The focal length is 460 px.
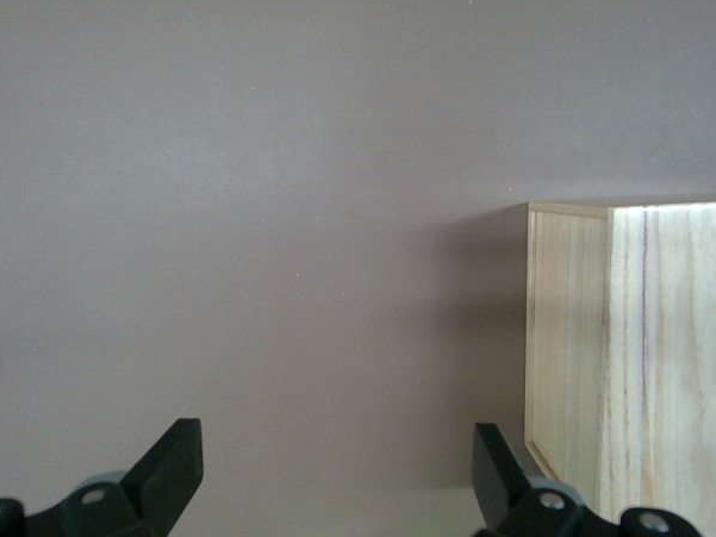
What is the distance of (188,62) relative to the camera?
57.9cm

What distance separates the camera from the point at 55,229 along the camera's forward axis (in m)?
0.613

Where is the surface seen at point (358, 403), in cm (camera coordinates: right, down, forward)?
(0.0, 19.0, 64.7)

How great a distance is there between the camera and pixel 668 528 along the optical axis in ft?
0.305

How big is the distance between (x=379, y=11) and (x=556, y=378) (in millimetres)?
494

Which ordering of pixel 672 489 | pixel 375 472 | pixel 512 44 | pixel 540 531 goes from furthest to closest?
pixel 375 472 → pixel 512 44 → pixel 672 489 → pixel 540 531

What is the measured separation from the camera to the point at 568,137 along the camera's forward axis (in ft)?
1.930

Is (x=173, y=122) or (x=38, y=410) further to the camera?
(x=38, y=410)

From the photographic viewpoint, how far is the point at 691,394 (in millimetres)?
420

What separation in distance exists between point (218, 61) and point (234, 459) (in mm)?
539

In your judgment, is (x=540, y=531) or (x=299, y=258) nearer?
(x=540, y=531)

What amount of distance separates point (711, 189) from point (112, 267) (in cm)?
80.3

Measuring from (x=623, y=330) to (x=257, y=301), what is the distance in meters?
0.433

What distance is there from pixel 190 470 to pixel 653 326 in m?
0.417

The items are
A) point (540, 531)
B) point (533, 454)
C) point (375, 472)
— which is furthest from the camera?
point (375, 472)

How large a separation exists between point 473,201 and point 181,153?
38.2 cm

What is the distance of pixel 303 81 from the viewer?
0.582m

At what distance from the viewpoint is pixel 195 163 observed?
59.8 centimetres

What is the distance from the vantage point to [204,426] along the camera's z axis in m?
0.654

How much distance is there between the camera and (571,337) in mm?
495

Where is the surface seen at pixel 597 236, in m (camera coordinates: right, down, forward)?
(0.223, -0.030, 0.423)

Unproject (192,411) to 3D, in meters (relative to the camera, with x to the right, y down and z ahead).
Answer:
(-0.233, 0.202, 0.650)

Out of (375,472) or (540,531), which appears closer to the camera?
(540,531)
